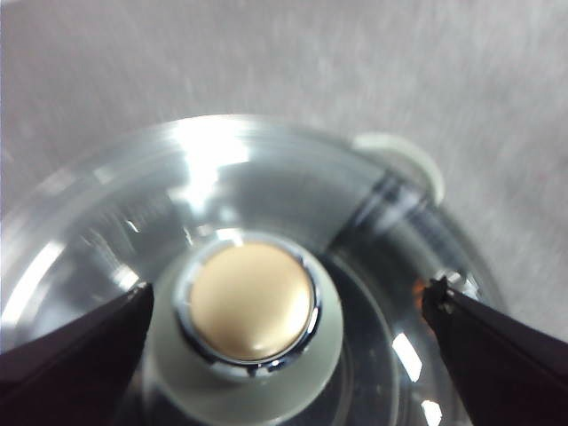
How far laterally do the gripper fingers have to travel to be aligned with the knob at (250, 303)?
left by 0.5 in
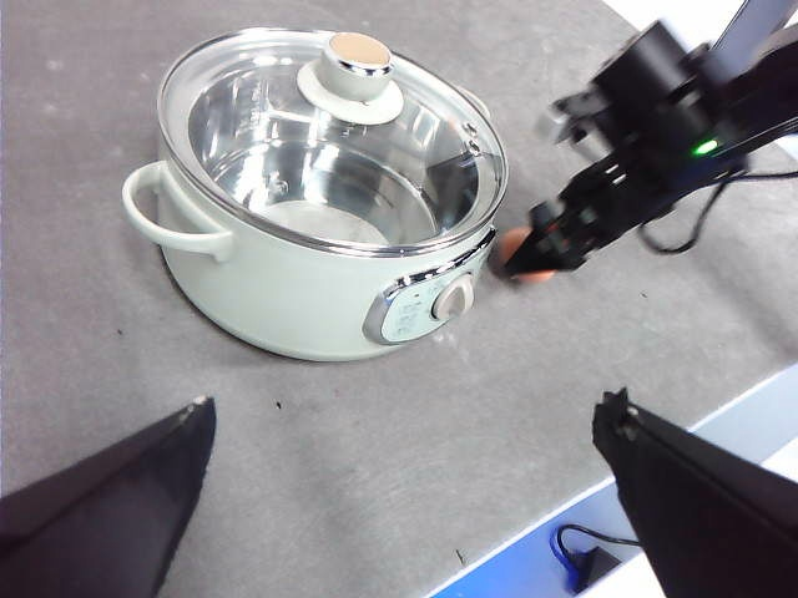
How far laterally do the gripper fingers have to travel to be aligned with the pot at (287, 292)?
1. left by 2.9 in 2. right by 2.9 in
1.
